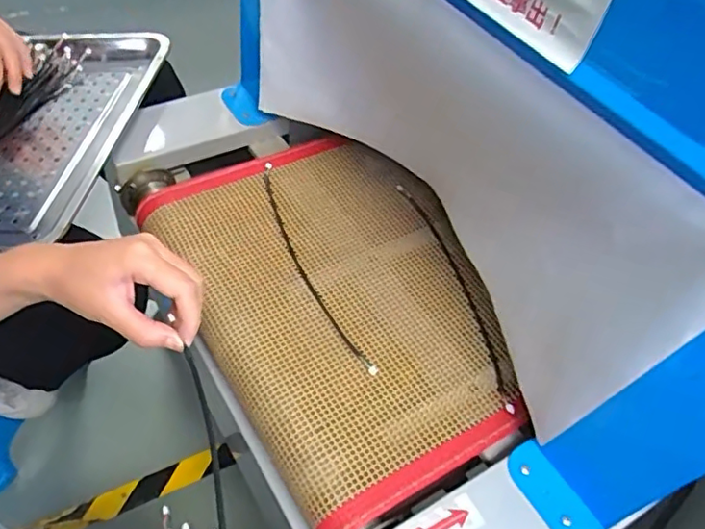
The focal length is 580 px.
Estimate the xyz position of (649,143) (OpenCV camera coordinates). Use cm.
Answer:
(14.6, -6.0, 30.2)

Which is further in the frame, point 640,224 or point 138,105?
point 138,105

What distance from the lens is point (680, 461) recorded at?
1.195 ft

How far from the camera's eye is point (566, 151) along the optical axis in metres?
0.359

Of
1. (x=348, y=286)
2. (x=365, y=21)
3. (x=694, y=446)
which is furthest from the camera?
(x=348, y=286)

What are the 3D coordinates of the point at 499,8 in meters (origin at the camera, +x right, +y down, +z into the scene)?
(0.085, -0.150, 0.353)

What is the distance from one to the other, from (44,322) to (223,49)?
1.560 m

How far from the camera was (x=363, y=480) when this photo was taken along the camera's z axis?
456mm

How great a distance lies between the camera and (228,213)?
61.0 centimetres

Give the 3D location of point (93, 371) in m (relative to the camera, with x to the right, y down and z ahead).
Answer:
(-0.502, 0.208, 1.093)

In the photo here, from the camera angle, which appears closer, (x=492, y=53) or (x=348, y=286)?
(x=492, y=53)

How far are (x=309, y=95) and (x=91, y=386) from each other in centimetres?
77.3

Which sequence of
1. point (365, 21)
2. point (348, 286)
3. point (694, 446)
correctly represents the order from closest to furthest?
point (694, 446)
point (365, 21)
point (348, 286)

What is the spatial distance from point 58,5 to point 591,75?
219.7 cm

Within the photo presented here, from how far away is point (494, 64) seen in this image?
377 mm

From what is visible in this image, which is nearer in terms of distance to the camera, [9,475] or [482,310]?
[482,310]

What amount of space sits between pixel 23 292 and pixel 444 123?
32.7 centimetres

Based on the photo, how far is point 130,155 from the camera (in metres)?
0.638

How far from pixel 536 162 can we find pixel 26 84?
0.598 metres

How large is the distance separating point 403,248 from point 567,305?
211 mm

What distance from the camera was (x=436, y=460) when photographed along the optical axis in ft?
1.538

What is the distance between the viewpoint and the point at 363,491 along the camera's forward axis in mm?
450

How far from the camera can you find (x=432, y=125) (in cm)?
47.3
